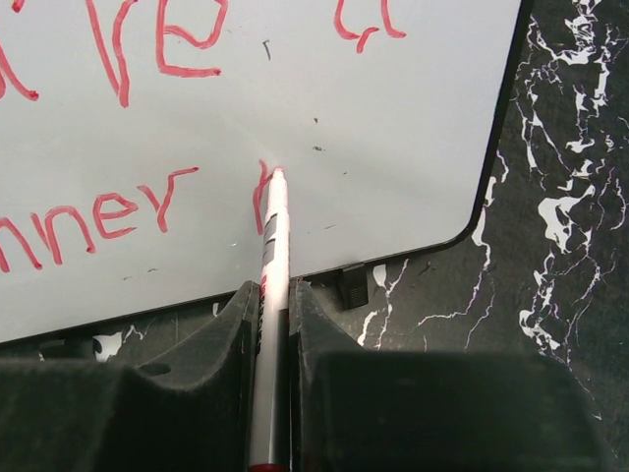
What is the direct line distance between pixel 296,125 and pixel 32,186 in cm? Tell me briefly. Answer: Close to 10.5 centimetres.
What is the direct line distance between pixel 10,235 and pixel 180,47 in cm? Tell me briefly. Answer: Close to 10.9 centimetres.
What is the direct line distance between pixel 304,252 and pixel 447,62 in cm? Tell me briefly. Answer: Close to 10.5 centimetres.
For this image, determine the depth of pixel 10,235. I need it in cm. Answer in a sentence. Answer: The camera is 17.3 centimetres from pixel 10,235.
depth of pixel 296,125
I need it in cm. Tell me briefly. Answer: About 16.7 centimetres.
Estimate how far from the lens pixel 180,47 is. I need it in cm. Answer in a sentence. Answer: The camera is 14.1 centimetres from pixel 180,47.
Looking at this photo, is pixel 32,186 farther from the camera than pixel 304,252? Answer: No.
